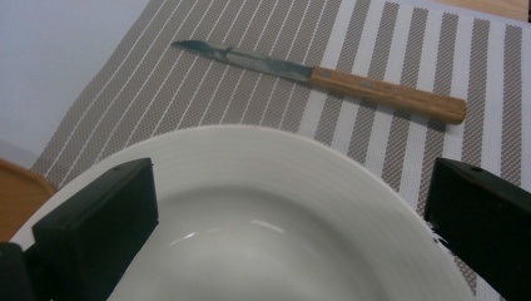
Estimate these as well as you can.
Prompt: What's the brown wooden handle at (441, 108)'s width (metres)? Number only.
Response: 0.013

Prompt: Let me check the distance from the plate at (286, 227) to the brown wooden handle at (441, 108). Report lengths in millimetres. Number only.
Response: 118

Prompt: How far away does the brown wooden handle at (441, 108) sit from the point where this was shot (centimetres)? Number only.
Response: 16.3

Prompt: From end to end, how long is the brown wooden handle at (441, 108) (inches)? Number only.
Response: 3.8

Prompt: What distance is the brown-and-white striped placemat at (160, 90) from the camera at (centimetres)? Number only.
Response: 19.2

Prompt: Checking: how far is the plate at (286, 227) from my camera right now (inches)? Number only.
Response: 5.4

